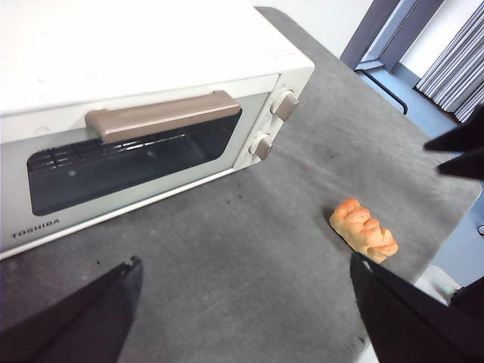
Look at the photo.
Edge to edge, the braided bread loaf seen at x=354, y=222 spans 57 mm.
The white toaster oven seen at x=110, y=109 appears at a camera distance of 262 mm.
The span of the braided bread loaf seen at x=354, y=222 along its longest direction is 101 mm.
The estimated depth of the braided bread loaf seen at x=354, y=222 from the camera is 523 mm.
